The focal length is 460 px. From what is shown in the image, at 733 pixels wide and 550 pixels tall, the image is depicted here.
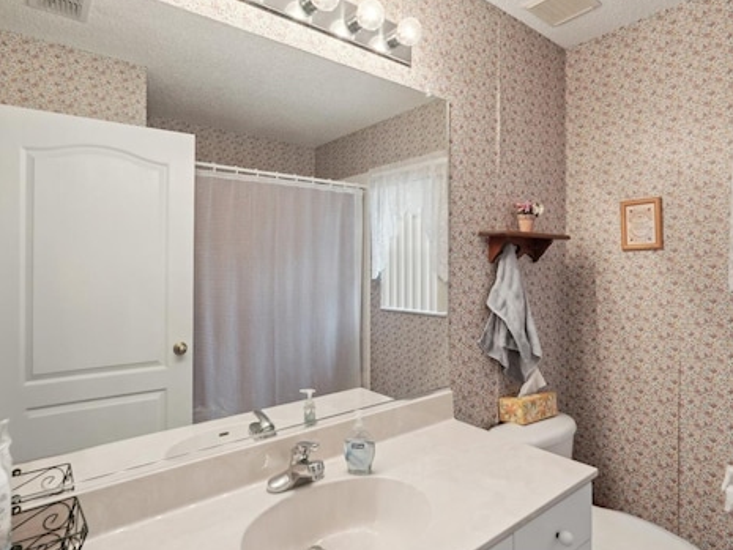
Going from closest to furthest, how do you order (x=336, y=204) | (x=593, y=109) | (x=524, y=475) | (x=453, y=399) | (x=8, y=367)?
(x=8, y=367), (x=524, y=475), (x=336, y=204), (x=453, y=399), (x=593, y=109)

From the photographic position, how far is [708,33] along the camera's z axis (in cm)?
162

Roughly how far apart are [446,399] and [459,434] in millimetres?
161

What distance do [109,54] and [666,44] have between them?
1940 millimetres

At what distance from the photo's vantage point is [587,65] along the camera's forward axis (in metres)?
2.01

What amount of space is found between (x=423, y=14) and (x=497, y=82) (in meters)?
0.42

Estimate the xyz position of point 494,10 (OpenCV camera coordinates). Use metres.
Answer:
(0.51, -1.04, 1.76)

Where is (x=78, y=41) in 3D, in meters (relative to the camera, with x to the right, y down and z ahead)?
(-0.59, -0.48, 0.98)

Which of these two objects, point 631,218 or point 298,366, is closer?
point 298,366

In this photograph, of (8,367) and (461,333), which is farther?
(461,333)

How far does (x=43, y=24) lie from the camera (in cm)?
94

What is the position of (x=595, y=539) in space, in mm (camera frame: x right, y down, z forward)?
(773, 891, 1525)

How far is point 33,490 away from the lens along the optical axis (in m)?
0.95

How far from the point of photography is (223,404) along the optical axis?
1.16m

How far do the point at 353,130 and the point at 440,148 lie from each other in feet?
1.23

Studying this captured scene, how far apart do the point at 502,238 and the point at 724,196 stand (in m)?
0.82

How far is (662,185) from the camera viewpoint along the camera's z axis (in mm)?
1763

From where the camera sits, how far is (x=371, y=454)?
3.86 ft

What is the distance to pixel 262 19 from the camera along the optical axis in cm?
123

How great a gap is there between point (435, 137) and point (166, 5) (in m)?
0.86

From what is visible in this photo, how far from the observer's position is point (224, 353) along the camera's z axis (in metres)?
1.16

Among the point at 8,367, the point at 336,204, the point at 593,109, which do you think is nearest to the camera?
the point at 8,367
